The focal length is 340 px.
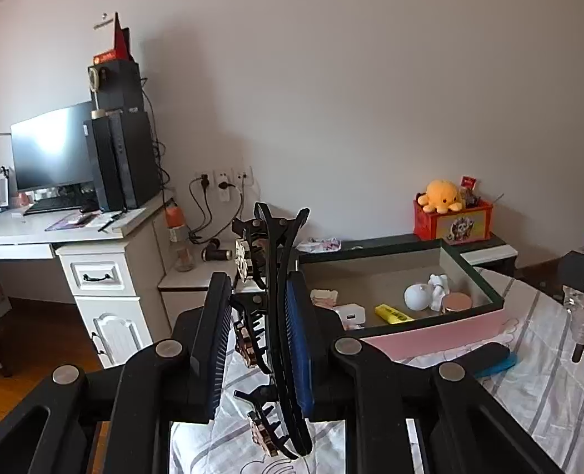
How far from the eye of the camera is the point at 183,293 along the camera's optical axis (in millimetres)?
1237

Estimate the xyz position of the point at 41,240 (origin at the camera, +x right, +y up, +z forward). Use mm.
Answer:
(-891, -41, 992)

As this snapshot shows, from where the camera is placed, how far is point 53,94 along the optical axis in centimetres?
130.7

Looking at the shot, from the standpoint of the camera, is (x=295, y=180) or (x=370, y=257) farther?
(x=295, y=180)

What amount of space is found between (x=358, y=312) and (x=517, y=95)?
5.183ft

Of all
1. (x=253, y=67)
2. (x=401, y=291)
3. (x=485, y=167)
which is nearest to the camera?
(x=401, y=291)

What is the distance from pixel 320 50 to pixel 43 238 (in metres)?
1.338

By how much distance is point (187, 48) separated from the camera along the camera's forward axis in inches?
49.93

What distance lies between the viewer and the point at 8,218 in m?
1.256

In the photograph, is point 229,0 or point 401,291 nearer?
point 401,291

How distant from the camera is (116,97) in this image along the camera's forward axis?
3.546 ft

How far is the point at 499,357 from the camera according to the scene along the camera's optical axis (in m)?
0.341

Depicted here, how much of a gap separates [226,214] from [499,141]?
1373mm

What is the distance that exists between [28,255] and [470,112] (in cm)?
198.0

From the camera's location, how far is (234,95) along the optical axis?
1.346m

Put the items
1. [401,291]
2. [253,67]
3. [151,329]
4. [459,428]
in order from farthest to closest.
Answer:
[253,67], [151,329], [401,291], [459,428]

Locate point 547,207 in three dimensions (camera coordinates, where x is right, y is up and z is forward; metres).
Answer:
(1.459, 0.105, 1.540)

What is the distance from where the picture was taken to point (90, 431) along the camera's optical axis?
60 millimetres

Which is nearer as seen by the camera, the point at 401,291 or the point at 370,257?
the point at 401,291

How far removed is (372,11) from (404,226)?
3.238 ft

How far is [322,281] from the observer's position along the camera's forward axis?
61.2 cm

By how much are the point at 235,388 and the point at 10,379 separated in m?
1.572

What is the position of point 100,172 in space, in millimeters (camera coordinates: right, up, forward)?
(-699, 223, 1101)
